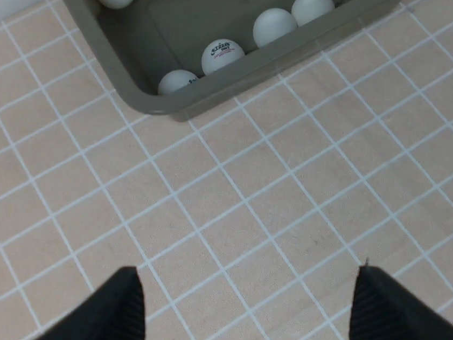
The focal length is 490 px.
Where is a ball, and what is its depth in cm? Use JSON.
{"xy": [276, 22], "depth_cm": 42.5}
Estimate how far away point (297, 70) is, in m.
0.450
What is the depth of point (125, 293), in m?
0.099
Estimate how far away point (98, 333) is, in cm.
8.5
